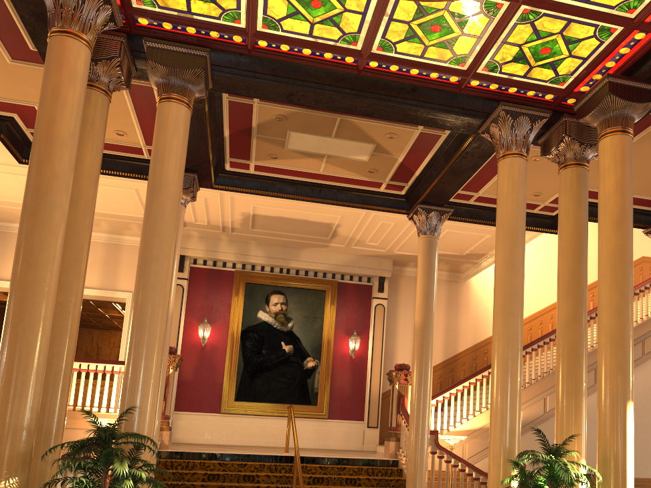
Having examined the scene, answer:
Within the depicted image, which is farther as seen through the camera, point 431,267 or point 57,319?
point 431,267

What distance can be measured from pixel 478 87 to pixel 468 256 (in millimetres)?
7246

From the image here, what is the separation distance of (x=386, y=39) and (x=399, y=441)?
6.75 meters

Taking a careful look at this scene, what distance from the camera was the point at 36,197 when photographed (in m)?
5.24

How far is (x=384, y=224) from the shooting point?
12.4 metres

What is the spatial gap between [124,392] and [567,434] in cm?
479

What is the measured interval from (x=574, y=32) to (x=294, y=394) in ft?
32.6

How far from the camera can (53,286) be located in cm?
515

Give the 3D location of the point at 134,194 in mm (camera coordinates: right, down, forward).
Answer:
(-3700, -903, 11930)

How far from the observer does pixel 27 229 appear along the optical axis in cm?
515

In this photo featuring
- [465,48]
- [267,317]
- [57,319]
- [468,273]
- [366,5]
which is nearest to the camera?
[57,319]

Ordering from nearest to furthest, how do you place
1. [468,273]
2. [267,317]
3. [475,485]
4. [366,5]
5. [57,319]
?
[57,319]
[366,5]
[475,485]
[267,317]
[468,273]

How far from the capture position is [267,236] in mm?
13733

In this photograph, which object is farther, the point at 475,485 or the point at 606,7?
the point at 475,485

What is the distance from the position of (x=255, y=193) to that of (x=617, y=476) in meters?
7.21

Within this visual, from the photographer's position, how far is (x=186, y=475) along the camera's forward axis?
884 cm

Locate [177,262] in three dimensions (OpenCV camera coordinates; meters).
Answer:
(-2.30, 0.31, 9.41)

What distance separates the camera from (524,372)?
1347 centimetres

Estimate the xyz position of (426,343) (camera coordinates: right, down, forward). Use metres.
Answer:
(1.71, 1.64, 9.50)

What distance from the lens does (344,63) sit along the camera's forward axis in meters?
7.15

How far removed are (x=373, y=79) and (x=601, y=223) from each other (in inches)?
124

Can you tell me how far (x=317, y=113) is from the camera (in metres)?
8.22

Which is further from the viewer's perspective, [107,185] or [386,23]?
[107,185]
